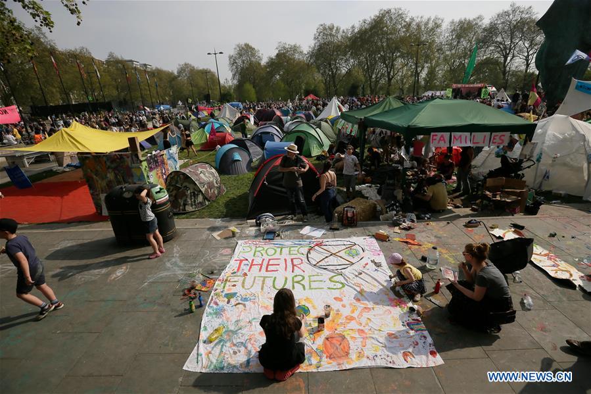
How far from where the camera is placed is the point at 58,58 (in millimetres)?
44469

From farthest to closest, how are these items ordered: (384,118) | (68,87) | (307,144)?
(68,87), (307,144), (384,118)

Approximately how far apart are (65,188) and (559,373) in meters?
16.6

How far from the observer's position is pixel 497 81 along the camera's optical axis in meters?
57.5

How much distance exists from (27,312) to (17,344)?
0.85 m

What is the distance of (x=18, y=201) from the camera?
11.3 meters

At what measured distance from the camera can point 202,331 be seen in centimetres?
427

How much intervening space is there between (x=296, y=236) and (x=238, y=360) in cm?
369

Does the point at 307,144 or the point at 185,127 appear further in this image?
the point at 185,127

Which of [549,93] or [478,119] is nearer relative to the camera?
[478,119]

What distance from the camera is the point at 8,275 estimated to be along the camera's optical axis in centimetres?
609

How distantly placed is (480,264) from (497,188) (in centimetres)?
586

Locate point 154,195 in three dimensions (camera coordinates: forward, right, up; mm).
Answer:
(6758, -3423, 48)

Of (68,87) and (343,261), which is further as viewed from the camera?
(68,87)

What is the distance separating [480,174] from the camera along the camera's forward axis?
33.9 feet

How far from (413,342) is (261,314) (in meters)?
2.32

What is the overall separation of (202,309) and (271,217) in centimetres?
354

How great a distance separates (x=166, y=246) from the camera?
692cm

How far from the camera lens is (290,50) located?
218ft

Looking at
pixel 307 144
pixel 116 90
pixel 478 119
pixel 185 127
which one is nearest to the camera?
pixel 478 119

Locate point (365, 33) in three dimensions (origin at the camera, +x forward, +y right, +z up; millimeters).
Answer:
(57719, 14415, 33861)

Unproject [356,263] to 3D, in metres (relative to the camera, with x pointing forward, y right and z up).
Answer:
(5.84, 1.28, -1.39)

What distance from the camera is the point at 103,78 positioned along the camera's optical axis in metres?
58.3
